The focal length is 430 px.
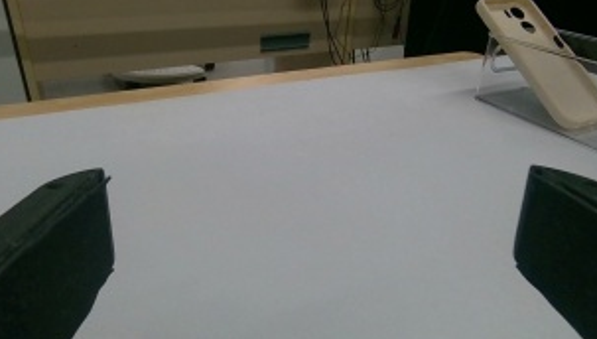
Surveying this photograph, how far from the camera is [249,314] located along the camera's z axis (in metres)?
0.205

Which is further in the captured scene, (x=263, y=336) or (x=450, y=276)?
(x=450, y=276)

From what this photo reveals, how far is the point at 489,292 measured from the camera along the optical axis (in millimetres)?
232

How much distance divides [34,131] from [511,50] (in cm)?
46.2

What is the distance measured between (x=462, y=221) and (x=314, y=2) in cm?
148.3

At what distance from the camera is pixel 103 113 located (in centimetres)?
39.1

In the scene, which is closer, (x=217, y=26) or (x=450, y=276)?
(x=450, y=276)

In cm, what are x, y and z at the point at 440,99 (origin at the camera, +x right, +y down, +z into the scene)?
(15.8, -7.9, 48.8)

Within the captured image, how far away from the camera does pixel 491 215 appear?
11.56 inches

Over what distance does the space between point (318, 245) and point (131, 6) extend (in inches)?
51.47

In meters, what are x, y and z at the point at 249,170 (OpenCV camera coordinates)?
(-0.038, 0.001, 0.321)

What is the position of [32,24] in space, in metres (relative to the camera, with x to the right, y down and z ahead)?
(-0.790, -0.430, 1.192)

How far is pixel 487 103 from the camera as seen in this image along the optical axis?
1.587 ft

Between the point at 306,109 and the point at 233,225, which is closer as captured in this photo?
the point at 233,225

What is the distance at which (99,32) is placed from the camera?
1.295 m

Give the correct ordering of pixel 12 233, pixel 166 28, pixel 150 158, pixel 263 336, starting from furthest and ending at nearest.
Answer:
pixel 166 28 → pixel 150 158 → pixel 263 336 → pixel 12 233

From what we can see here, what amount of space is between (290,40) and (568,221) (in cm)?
164.0

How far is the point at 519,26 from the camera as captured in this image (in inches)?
18.89

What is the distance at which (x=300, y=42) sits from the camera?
1.671 meters

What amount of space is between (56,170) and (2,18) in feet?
3.753

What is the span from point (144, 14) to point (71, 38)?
0.781ft

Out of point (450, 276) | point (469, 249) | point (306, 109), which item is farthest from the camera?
point (306, 109)

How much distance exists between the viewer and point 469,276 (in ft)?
0.789
